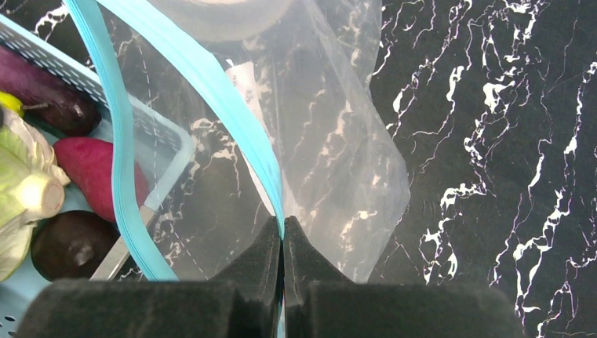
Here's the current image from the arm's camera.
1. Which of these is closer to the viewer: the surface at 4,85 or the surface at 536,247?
the surface at 4,85
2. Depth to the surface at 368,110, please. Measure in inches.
15.5 inches
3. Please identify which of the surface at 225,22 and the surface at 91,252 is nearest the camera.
the surface at 91,252
